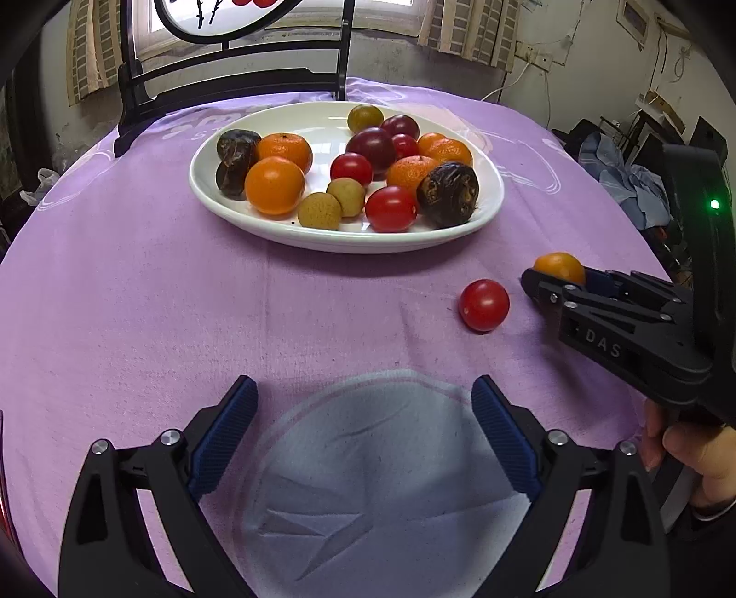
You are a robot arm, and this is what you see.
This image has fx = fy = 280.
**How far does the camera sit from the white oval plate located at (x=349, y=237)?**
130mm from the camera.

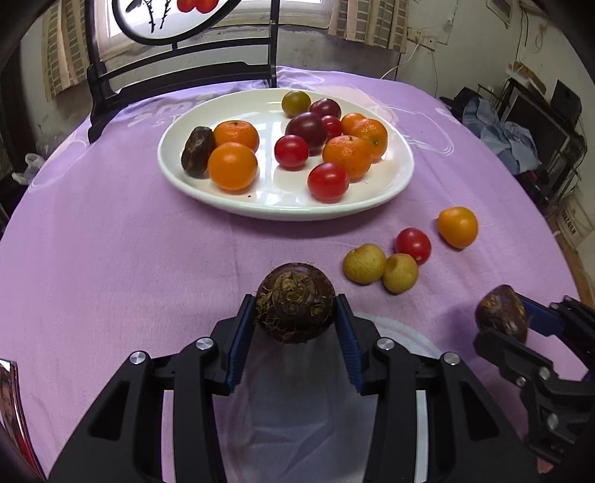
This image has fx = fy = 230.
**How far does the camera sit from the white plate located at (x=283, y=214)?**
135mm from the camera.

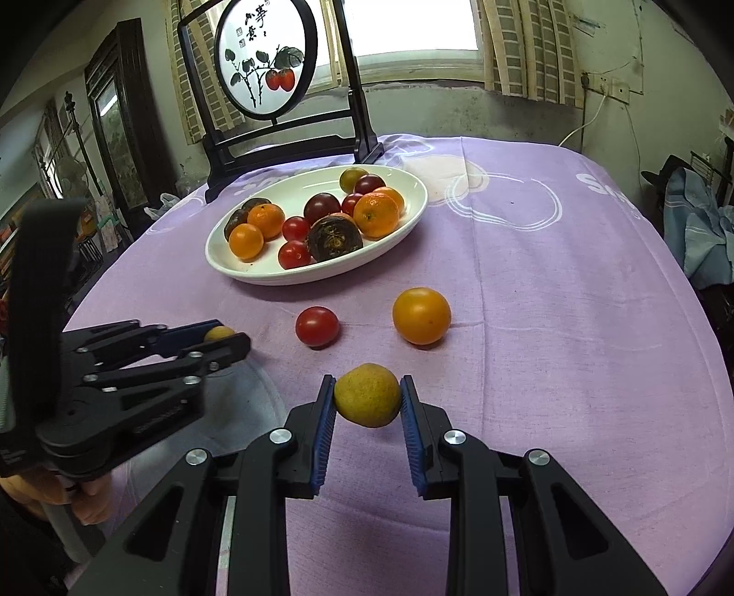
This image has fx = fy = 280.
**How far does the camera sit from the loose orange fruit located at (x=420, y=316)?**
174mm from the camera.

